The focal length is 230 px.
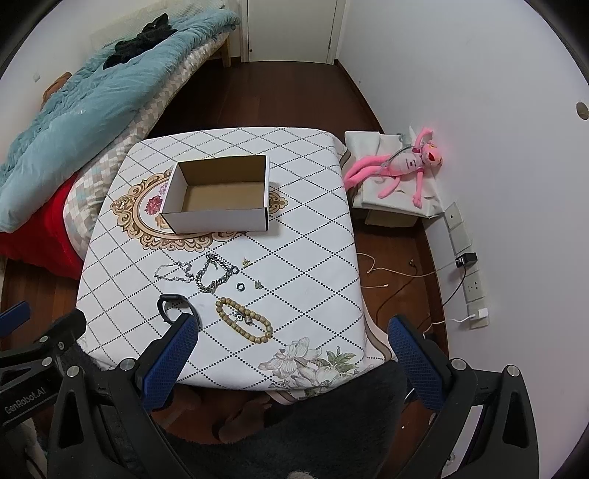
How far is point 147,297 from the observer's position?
1.093 feet

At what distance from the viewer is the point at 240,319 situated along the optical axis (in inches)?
13.20

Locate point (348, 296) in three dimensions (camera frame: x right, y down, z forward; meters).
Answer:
(0.091, 0.075, 0.360)

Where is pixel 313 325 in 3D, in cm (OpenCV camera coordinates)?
(3.1, 11.7, 33.9)

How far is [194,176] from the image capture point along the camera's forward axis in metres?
0.409

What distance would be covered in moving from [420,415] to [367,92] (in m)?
1.884

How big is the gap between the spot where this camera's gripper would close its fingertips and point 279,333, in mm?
222

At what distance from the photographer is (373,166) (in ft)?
2.621

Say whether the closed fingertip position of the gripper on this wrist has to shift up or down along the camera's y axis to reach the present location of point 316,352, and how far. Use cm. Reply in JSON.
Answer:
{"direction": "down", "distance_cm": 12.0}

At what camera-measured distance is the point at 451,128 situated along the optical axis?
1.921ft

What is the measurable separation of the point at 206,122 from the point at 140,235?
3.772 ft

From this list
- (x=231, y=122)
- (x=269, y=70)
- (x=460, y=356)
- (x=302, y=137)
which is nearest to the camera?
(x=302, y=137)

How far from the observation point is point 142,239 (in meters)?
0.376

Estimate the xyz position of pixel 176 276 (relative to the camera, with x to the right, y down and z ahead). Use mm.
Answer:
(-202, 45, 354)

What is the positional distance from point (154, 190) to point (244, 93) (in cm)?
138.8

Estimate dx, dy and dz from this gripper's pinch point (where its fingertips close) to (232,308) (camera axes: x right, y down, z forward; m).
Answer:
(-0.097, 0.055, 0.213)

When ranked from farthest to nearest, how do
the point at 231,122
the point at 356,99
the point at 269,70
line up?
the point at 269,70
the point at 356,99
the point at 231,122

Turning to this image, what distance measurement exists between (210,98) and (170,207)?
4.850ft

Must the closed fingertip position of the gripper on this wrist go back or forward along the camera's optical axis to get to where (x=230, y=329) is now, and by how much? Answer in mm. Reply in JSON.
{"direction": "forward", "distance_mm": 199}

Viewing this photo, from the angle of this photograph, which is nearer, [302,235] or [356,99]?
[302,235]

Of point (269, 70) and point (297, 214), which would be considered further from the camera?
point (269, 70)

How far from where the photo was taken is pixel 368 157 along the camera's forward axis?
814 mm

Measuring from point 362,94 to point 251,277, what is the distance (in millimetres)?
1641

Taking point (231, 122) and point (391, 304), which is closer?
point (391, 304)

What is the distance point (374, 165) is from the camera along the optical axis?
80.5 centimetres

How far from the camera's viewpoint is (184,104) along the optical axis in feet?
4.224

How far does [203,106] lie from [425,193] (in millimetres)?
1481
